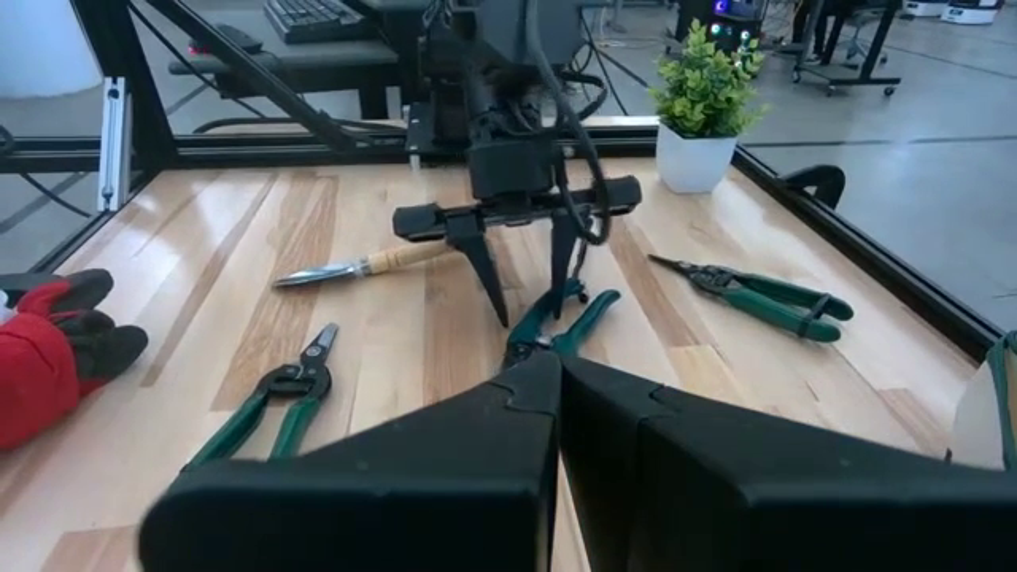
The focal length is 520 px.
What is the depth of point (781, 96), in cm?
383.0
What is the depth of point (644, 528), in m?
0.063
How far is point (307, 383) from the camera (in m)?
0.332
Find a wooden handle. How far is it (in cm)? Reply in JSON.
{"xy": [401, 256], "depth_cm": 45.2}
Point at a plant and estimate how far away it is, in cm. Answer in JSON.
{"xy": [704, 110], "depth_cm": 53.4}
